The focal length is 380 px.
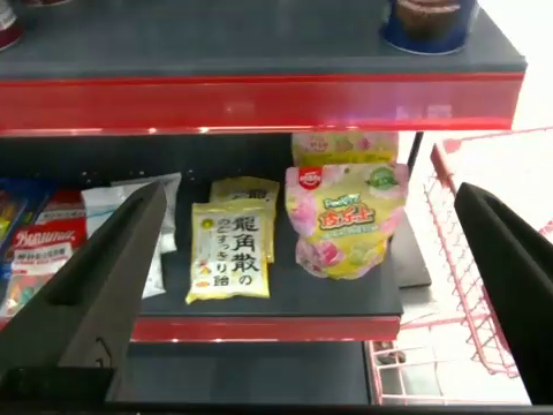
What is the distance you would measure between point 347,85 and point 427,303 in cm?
99.9

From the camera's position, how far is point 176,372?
0.90m

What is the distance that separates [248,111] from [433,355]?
3.104 feet

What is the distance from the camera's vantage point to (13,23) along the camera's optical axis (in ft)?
0.95

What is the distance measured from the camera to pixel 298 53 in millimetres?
273

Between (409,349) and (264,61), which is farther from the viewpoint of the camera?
(409,349)

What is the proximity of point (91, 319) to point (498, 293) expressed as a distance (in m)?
0.10

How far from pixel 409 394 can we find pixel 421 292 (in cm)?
31.1

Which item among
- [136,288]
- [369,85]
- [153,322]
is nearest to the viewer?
[136,288]

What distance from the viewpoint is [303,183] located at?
0.53m

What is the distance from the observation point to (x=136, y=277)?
3.90 inches

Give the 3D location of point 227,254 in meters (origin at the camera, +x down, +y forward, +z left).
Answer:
(0.079, 0.640, 0.081)

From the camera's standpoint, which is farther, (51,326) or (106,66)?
(106,66)

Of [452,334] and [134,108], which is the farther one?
[452,334]

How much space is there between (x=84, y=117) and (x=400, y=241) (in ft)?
3.62

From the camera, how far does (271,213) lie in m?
0.69

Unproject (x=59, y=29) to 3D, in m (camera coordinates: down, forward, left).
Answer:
(-0.151, 0.319, 0.183)

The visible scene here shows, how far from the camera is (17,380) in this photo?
0.06 meters

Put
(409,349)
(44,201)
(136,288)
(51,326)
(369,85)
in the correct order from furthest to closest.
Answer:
(409,349) → (44,201) → (369,85) → (136,288) → (51,326)

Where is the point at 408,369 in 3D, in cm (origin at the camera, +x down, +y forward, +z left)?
(41.5, 96.2, -33.9)

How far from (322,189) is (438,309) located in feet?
2.50

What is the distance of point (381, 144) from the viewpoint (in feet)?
1.98

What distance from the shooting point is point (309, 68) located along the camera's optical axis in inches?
10.43
